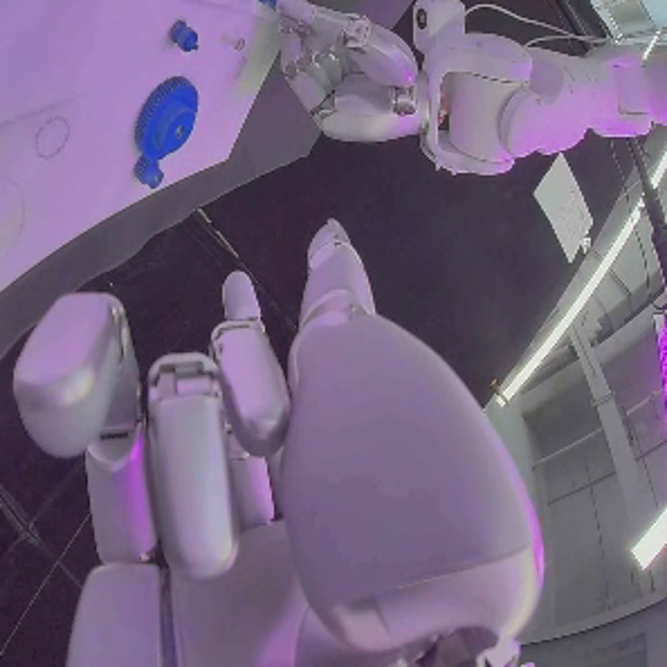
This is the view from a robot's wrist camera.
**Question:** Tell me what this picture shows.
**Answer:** A wide-angle wrist view shows a pale robot hand up close, another robot hand and arm beyond it, and a light table with blue gears on it, above a dark floor.

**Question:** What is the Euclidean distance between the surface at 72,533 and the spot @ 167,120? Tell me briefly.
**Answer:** ~69.7 cm

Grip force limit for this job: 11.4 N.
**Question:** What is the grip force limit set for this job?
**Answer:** 11.4 N

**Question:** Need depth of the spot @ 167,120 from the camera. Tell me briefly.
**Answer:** Its depth is about 19.0 cm.

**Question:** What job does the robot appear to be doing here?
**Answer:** It seems to be handling or assembling the parts laid out on the table.

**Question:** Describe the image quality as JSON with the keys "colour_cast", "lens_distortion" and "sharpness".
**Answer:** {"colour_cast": "purple-pink", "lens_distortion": "strong wide-angle curve", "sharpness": "somewhat soft"}

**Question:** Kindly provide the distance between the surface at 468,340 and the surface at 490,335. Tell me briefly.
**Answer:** The distance is about 9.5 cm.

